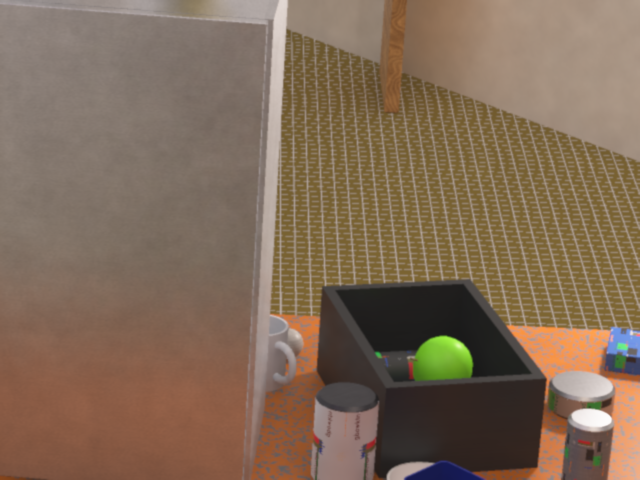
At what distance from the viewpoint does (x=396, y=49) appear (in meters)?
6.02

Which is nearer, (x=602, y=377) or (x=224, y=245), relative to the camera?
(x=224, y=245)

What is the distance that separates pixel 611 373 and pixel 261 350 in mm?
559

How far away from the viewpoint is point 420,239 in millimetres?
5317

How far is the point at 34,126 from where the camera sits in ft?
8.69

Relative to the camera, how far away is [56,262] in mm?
2707

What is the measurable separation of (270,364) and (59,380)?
0.38m

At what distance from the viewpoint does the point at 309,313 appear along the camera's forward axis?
4.91m

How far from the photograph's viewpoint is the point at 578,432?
107.61 inches

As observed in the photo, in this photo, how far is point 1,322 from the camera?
107.85 inches

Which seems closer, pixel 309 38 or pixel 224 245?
pixel 224 245

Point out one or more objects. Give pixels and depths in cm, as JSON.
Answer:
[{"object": "can", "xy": [344, 432], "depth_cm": 280.0}]

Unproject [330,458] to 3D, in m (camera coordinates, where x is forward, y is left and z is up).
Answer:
(2.817, -0.012, -0.255)

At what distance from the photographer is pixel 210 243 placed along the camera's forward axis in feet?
8.81

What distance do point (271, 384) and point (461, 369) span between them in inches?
11.05

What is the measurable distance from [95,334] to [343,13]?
386.3 cm

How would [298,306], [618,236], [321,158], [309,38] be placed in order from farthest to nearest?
[309,38] → [321,158] → [618,236] → [298,306]

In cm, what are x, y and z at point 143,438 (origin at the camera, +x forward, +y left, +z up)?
(278.3, 20.4, -22.9)
